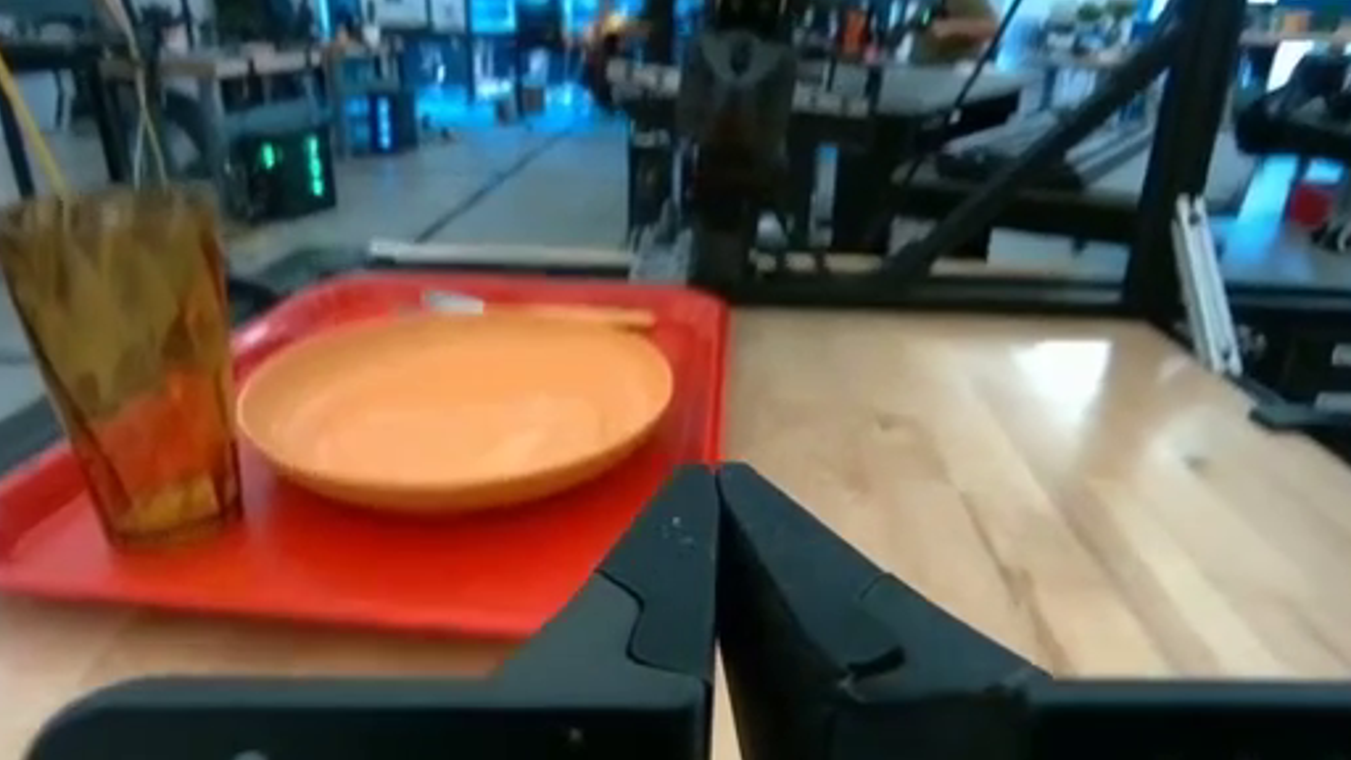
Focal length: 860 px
Would the cup located at column 120, row 360 sit on the left once the photo is rotated through 180 degrees? no
Would turning the camera left swing it toward or away from the plate located at column 455, row 407? toward
